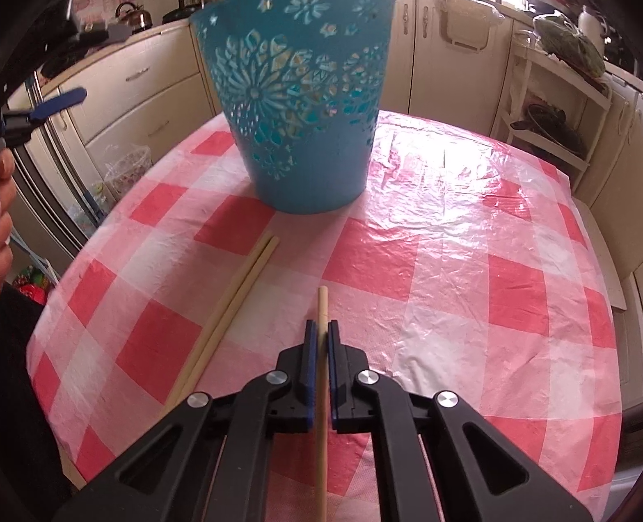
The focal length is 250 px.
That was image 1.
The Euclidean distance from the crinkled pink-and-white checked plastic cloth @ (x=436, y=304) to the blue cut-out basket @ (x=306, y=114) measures 132 millimeters.
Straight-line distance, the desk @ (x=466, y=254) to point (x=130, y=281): 259 millimeters.
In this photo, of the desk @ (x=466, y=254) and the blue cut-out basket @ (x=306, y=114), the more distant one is the desk.
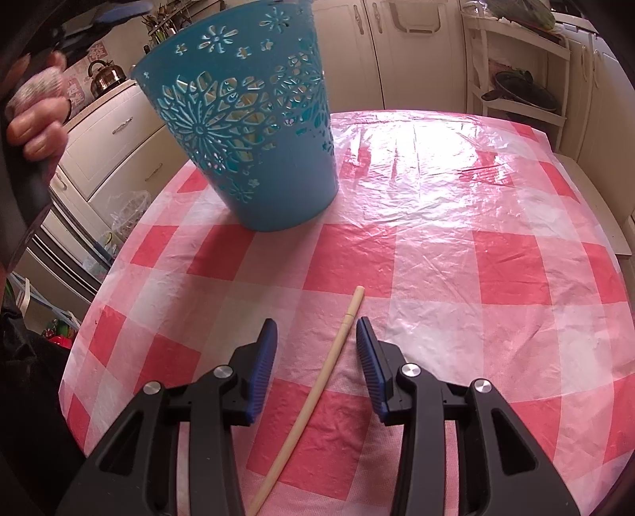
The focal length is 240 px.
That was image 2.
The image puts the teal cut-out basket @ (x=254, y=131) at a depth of 118 millimeters.
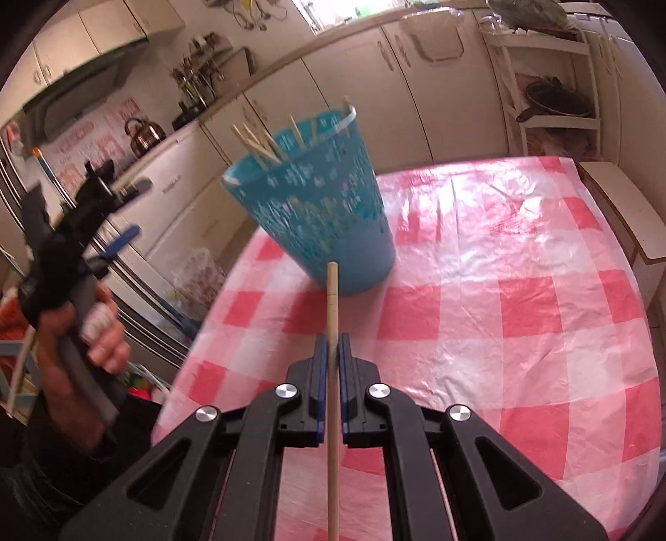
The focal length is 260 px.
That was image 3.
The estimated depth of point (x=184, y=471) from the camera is 42 millimeters.
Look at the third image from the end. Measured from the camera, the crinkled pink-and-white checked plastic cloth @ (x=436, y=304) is 140 millimeters away.
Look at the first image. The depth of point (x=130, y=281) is 161 millimeters.
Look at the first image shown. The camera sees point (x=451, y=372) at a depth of 114 millimeters.
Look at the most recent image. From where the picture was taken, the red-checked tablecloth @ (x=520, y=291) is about 179 millimeters away.
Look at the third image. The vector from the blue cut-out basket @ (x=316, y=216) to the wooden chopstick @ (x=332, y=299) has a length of 70 millimeters.
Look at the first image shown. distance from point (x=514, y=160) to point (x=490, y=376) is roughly 269 millimeters
